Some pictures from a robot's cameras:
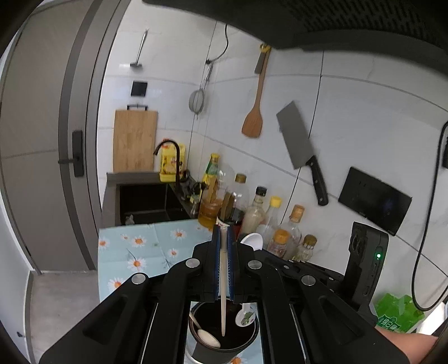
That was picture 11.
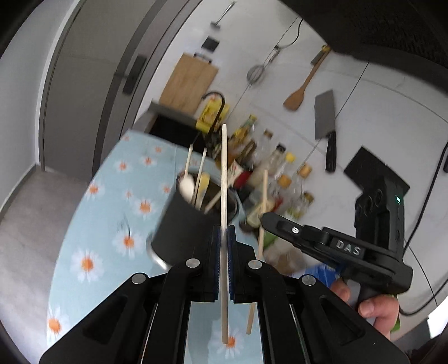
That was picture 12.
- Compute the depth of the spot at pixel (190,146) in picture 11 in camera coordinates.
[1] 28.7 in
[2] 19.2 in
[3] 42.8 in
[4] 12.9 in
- 3
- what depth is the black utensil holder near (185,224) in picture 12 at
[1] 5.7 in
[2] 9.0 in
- 2
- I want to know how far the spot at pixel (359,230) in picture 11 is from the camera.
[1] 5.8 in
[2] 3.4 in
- 1
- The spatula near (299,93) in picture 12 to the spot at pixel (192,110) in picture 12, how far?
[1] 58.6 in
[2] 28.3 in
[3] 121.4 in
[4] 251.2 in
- 2
